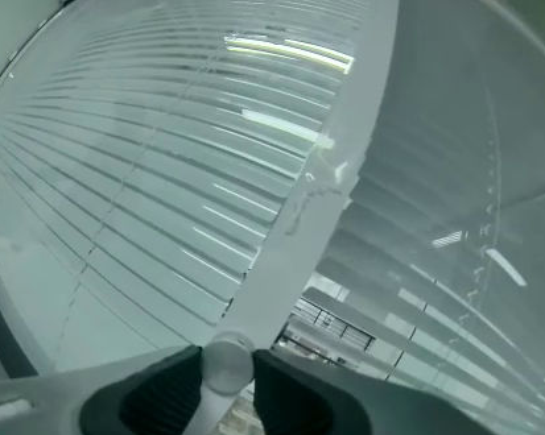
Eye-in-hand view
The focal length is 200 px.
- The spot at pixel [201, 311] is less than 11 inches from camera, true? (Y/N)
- Y
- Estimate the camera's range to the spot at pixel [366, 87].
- It's roughly 6.1 inches from the lens.
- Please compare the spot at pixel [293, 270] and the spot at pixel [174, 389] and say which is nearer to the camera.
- The spot at pixel [174, 389] is closest.
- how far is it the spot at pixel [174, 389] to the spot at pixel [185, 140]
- I'd say 7.1 inches.
